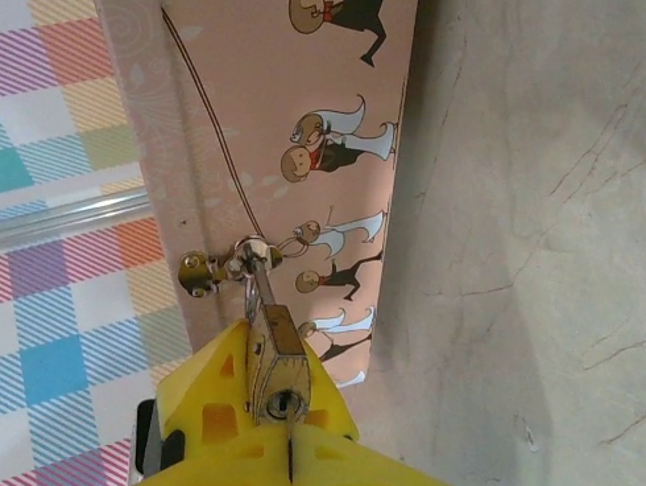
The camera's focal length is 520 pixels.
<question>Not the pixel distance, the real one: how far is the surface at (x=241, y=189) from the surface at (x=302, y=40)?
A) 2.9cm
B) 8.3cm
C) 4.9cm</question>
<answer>C</answer>
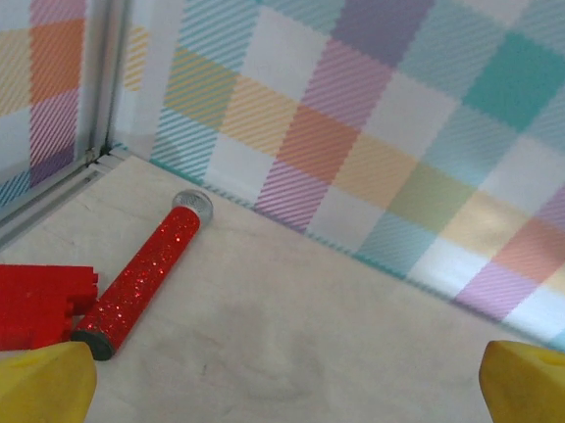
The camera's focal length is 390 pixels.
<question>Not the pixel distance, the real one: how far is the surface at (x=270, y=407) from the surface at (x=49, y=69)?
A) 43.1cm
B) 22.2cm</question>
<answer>A</answer>
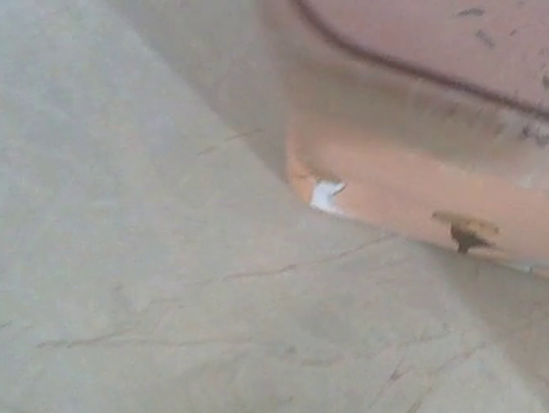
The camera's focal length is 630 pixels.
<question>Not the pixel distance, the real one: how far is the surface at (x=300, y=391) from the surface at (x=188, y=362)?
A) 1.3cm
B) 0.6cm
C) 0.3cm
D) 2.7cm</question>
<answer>D</answer>
